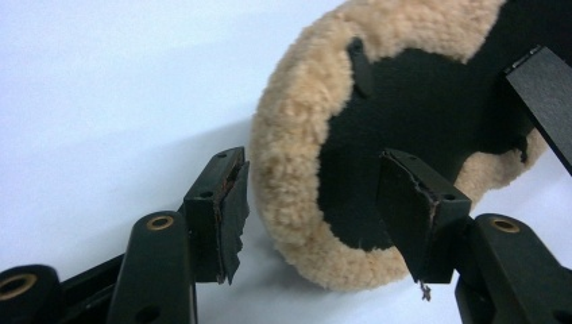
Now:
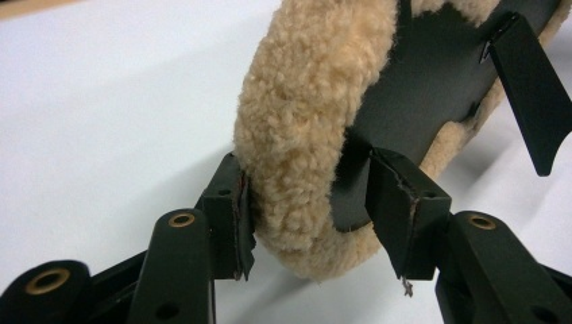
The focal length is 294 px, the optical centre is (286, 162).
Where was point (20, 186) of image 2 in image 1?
[70, 99]
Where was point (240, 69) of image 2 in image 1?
[273, 47]
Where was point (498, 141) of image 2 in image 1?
hidden
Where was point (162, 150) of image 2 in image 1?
[202, 97]
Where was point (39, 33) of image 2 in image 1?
out of view
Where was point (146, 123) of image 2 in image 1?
[188, 72]
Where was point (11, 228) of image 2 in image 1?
[63, 132]
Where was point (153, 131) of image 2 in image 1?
[194, 80]
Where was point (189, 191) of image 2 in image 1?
[225, 134]
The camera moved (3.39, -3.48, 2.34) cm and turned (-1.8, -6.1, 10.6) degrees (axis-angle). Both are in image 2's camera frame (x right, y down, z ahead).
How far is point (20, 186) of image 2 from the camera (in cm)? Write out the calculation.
Match in image 1: (70, 99)
Lens distortion: small
Corrected for the turn = (70, 99) rotated by (1.8, 6.1, -10.6) degrees = (106, 130)
Disparity in x = 106 - 20 = 86 px
Pixels from centre = 106 - 286 = -180 px
Depth = (focal length * move right - pixels from centre * move ahead) / disparity = (294 * 3.39 - (-180) * 2.34) / 86 = (996.66 - (-421.2)) / 86 = 1417.86 / 86 = 16.5 cm
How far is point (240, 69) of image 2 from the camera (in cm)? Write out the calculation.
Match in image 1: (273, 47)
Lens distortion: small
Corrected for the turn = (273, 47) rotated by (1.8, 6.1, -10.6) degrees = (282, 38)
Disparity in x = 282 - 240 = 42 px
Pixels from centre = 282 - 286 = -4 px
Depth = (focal length * move right - pixels from centre * move ahead) / disparity = (294 * 3.39 - (-4) * 2.34) / 42 = (996.66 - (-9.36)) / 42 = 1006.02 / 42 = 24.0 cm
